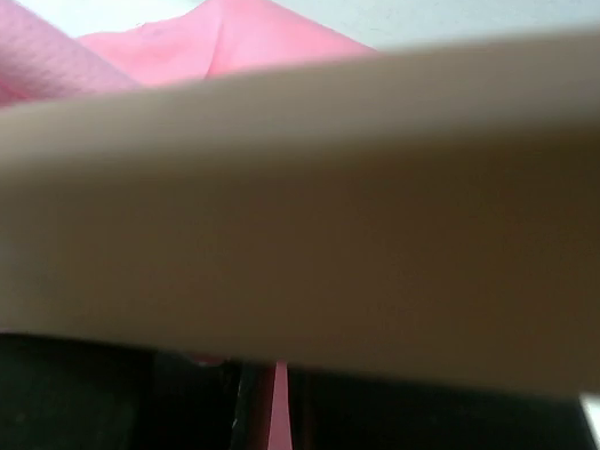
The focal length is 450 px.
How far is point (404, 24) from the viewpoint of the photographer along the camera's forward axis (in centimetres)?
36.5

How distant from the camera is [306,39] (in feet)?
1.214

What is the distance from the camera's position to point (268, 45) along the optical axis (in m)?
0.371

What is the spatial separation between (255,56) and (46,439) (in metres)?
0.372

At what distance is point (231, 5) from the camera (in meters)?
0.397

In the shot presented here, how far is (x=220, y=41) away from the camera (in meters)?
0.380

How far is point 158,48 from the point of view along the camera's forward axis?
0.382 m

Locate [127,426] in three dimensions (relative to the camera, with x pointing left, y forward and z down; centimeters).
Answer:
(1.2, 3.1, 1.4)

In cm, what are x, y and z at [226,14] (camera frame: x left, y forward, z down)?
(6.5, 39.2, -18.8)

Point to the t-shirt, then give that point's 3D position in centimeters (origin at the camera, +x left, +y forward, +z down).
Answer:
(236, 30), at (5.6, 38.3, -16.9)

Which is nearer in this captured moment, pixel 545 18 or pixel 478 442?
pixel 478 442

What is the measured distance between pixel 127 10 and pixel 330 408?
1.559ft

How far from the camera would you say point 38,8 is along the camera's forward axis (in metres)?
0.442

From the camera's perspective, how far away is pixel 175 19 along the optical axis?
0.400 m

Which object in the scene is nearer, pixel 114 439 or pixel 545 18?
pixel 114 439

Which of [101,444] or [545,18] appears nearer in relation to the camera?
[101,444]

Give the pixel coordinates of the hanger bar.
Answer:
(316,241)

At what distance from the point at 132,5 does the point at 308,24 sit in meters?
0.179
